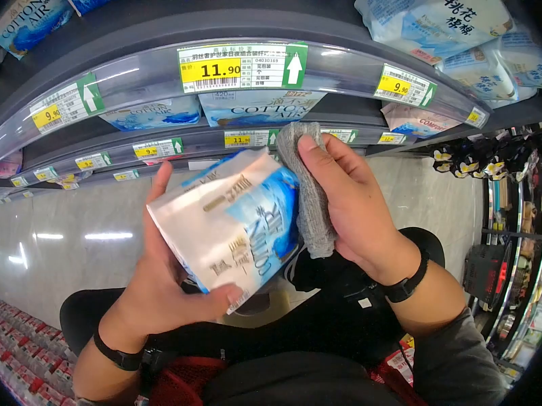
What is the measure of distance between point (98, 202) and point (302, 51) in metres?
0.879

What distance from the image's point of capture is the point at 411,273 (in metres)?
0.180

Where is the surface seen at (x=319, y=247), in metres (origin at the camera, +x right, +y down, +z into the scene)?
(0.044, 0.041, 0.182)

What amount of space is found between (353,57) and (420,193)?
3.497 feet

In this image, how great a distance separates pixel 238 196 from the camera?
16.5 centimetres

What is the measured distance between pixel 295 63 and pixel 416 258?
22.1cm

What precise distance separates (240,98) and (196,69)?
9.9 cm

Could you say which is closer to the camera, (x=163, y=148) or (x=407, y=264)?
(x=407, y=264)

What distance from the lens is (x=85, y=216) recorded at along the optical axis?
593 millimetres

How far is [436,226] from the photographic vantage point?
3.138 ft

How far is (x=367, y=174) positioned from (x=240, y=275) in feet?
0.503

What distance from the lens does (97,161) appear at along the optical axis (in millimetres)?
293

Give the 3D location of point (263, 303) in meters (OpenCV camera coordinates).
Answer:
(-0.023, 0.361, 0.682)

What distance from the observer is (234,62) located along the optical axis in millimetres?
122

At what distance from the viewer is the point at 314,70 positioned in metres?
0.136

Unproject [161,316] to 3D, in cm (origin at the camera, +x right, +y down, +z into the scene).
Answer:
(-9.6, 10.4, 14.8)

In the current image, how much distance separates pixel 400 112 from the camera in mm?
326

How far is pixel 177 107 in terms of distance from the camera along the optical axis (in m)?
0.237

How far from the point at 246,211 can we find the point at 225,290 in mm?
74
